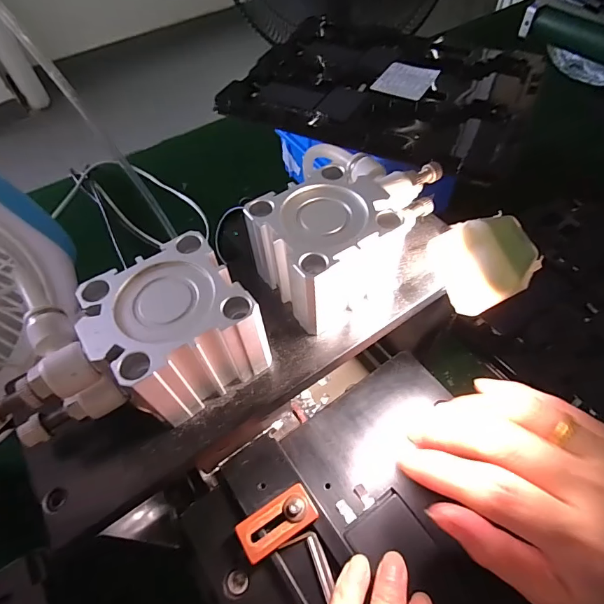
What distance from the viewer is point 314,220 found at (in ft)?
0.485

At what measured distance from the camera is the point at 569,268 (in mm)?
410

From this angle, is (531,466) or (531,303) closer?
(531,466)

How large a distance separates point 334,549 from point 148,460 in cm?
11.4

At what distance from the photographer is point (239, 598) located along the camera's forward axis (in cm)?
19.1

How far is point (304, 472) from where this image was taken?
22.1 centimetres

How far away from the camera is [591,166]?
1.594ft

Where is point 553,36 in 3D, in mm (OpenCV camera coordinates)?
(379, -397, 597)

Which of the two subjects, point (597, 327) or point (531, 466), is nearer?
point (531, 466)

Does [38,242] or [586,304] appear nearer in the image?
[38,242]

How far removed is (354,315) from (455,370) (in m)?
0.233

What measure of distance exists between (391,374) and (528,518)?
12.1cm

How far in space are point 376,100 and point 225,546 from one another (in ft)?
1.261

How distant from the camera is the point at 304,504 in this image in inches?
7.88

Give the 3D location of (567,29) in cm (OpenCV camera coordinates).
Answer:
(38.8, -39.5, 57.8)

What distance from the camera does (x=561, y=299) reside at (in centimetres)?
38.5

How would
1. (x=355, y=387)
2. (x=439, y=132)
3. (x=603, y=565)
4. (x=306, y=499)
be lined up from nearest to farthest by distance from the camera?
(x=603, y=565) → (x=306, y=499) → (x=355, y=387) → (x=439, y=132)

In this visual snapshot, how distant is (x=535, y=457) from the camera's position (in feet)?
0.504

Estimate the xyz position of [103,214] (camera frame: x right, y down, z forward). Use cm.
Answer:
(-23.5, -10.3, 48.2)

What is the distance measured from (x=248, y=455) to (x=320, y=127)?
11.34 inches

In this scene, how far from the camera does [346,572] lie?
0.180 m

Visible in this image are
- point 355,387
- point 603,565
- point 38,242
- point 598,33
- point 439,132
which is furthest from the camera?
point 598,33

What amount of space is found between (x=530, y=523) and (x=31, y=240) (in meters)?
0.334
